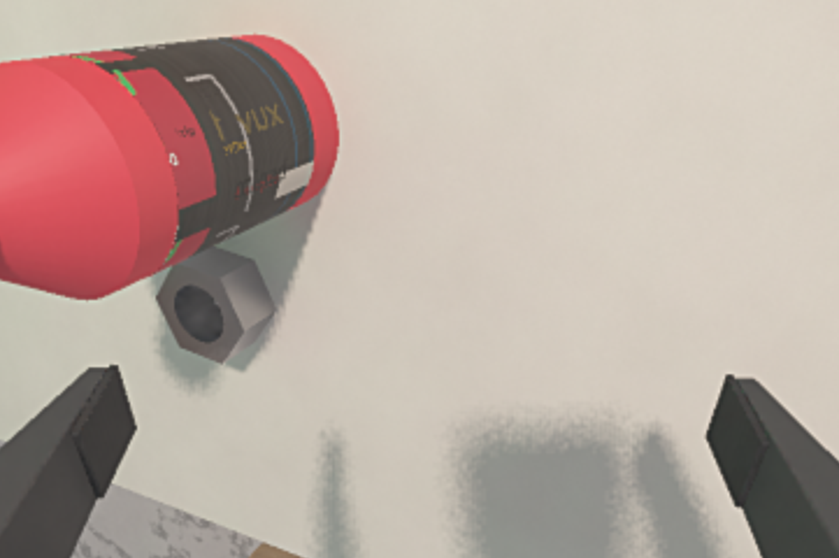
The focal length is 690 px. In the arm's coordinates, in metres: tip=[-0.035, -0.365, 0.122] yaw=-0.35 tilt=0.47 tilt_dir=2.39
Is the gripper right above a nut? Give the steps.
Nut: at (201, 312)
Spot straight below the gripper: (577, 219)
Gap right in the picture ~ -0.149 m
Gap up in the picture ~ -0.063 m
Picture right, in the arm's axes = (cos(yaw), sin(yaw)) = (cos(-0.35), sin(-0.35)) = (0.939, -0.343)
Picture up, in the arm's axes = (-sin(yaw), cos(yaw)) = (0.343, 0.939)
Move = gap right * picture right + gap up * picture up = -0.149 * (0.939, -0.343) + (-0.063) * (0.343, 0.939) = (-0.162, -0.008) m
Goal = tip + move = (-0.035, -0.365) + (-0.162, -0.008) = (-0.197, -0.373) m
Length of the move = sqrt((-0.162)**2 + (-0.008)**2) = 0.162 m
Lined up (within 0.02 m)? 0.162 >= 0.02, so no
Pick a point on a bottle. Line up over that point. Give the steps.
Bottle: at (94, 168)
Spot straight below the gripper: (577, 219)
Gap right in the picture ~ -0.091 m
Gap up in the picture ~ 0.027 m
Picture right, in the arm's axes = (cos(yaw), sin(yaw)) = (cos(-0.35), sin(-0.35)) = (0.939, -0.343)
Picture up, in the arm's axes = (-sin(yaw), cos(yaw)) = (0.343, 0.939)
Move = gap right * picture right + gap up * picture up = -0.091 * (0.939, -0.343) + 0.027 * (0.343, 0.939) = (-0.076, 0.057) m
Goal = tip + move = (-0.035, -0.365) + (-0.076, 0.057) = (-0.111, -0.308) m
Length of the move = sqrt((-0.076)**2 + 0.057**2) = 0.095 m
Lined up before moving (within 0.02 m)? 0.095 >= 0.02, so no
